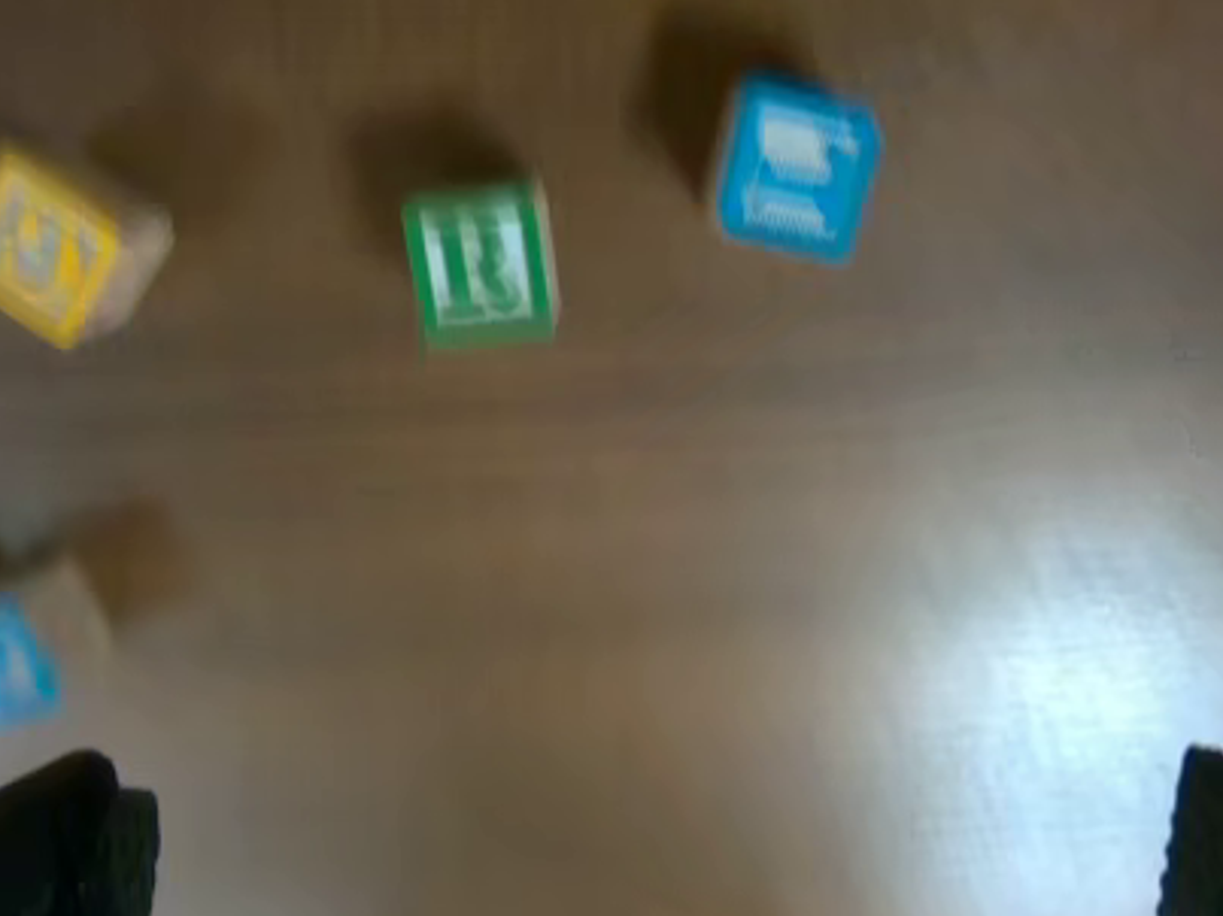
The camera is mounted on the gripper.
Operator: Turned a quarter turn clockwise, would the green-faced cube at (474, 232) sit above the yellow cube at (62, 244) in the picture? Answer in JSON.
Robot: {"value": "no"}
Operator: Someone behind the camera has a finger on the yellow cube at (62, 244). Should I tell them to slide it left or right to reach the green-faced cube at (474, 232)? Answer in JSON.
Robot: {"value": "right"}
